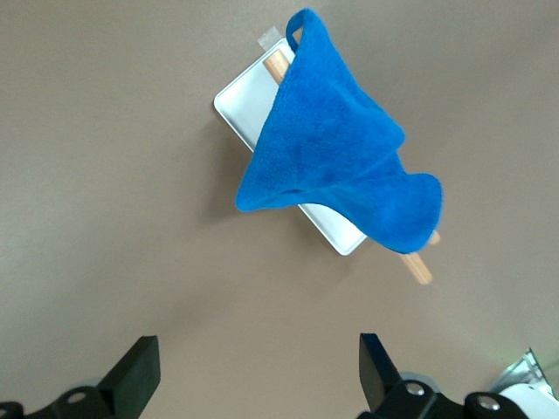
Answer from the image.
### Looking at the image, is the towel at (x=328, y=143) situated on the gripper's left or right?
Should be right.

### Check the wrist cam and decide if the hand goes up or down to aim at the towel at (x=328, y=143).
Move up in the image.

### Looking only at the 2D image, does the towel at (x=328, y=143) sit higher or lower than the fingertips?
The towel at (x=328, y=143) is higher in the 2D image.

